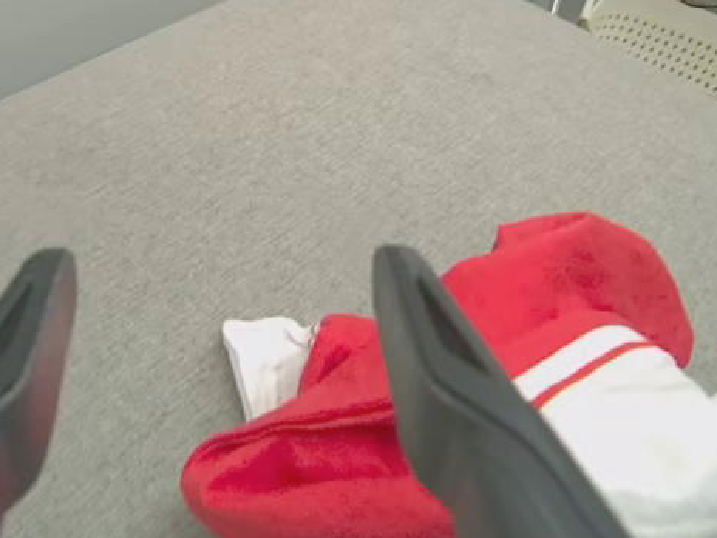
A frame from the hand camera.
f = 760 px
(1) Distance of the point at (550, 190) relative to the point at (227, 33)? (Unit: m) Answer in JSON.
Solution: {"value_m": 0.217}
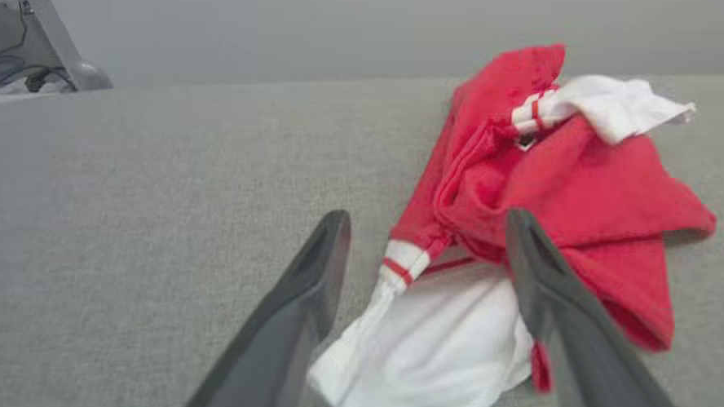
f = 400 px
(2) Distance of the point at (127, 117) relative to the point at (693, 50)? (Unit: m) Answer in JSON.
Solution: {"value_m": 0.738}
